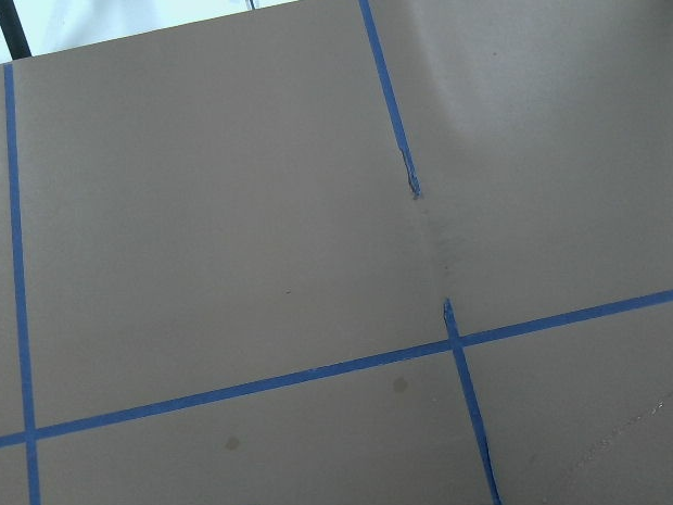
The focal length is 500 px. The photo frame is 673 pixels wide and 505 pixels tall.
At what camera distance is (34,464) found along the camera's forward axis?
45.8cm

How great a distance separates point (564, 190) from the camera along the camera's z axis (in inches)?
19.74

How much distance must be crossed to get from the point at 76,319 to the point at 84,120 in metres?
0.21

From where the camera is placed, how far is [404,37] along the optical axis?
55.0 centimetres

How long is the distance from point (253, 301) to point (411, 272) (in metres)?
0.16

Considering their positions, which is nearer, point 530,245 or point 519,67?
point 530,245

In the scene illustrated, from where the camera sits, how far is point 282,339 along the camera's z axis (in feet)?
1.57

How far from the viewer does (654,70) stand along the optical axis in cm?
52.9

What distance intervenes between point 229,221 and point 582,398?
1.216ft

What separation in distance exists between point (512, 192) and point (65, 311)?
1.493ft

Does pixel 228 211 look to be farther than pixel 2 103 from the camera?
No

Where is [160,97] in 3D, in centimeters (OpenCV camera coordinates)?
(-19.0, -16.7, 54.4)

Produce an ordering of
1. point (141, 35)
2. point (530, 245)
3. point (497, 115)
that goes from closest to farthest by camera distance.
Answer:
1. point (530, 245)
2. point (497, 115)
3. point (141, 35)

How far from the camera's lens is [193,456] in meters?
0.46

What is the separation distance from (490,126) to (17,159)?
1.631ft

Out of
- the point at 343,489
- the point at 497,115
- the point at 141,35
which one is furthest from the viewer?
the point at 141,35

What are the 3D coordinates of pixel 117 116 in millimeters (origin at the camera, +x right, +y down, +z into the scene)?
(-234, -145, 541)

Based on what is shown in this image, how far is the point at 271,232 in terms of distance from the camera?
503 millimetres

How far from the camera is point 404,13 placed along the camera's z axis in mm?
558

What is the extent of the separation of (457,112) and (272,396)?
0.34 metres

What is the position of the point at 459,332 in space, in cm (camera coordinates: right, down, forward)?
(11.5, 7.5, 47.2)

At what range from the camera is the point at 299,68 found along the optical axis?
21.49 inches

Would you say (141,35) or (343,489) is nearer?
(343,489)
